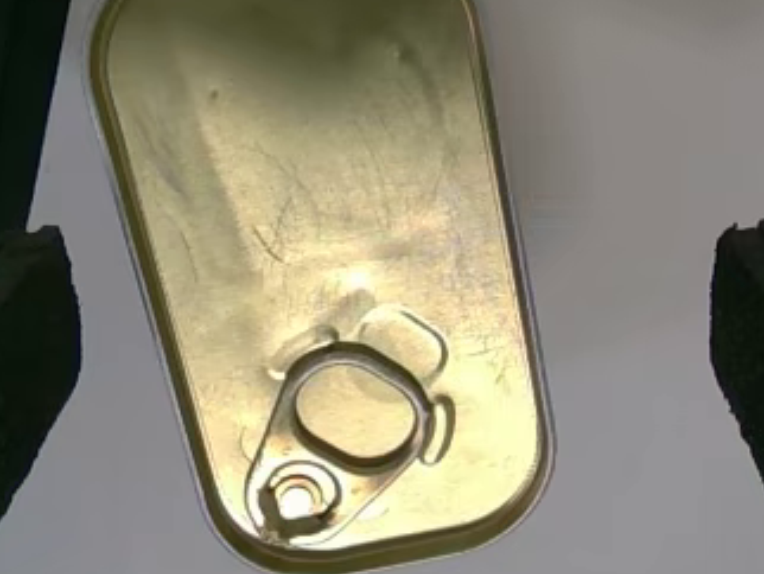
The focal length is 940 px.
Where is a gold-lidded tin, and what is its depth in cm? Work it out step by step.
Pixel: (288, 79)
Edge pixels: (144, 280), (508, 213)
Size in pixels = √((508 − 144)² + (280 − 213)²) = 370 px
Real size ≈ 5.4 cm
Depth = focal length × real size / size in pixels = 940 × 5.4 / 370 = 13.7 cm
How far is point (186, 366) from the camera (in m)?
0.140
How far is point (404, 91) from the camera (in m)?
0.131
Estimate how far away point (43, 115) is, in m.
0.173
